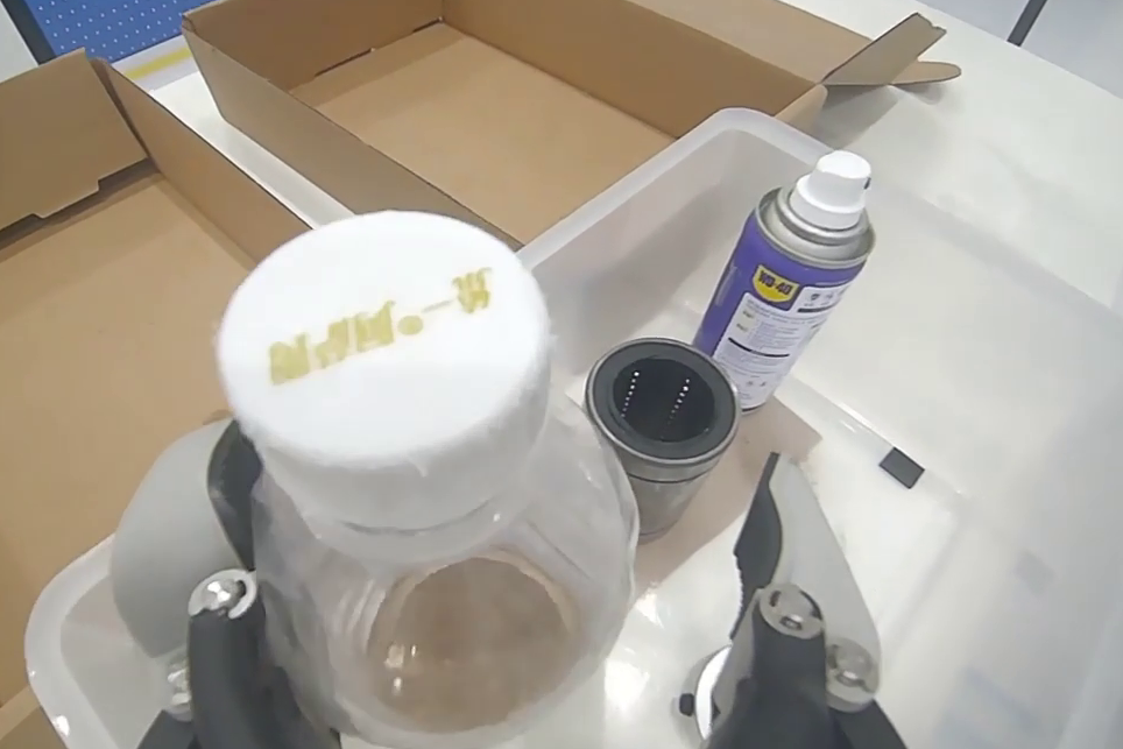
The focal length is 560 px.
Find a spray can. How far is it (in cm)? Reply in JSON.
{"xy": [809, 238], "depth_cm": 18.2}
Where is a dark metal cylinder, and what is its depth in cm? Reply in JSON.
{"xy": [658, 401], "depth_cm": 20.3}
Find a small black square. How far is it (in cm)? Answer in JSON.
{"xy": [896, 460], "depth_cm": 25.5}
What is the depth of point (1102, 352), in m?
0.18
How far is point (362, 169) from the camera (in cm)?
28.2
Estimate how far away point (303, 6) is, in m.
0.37
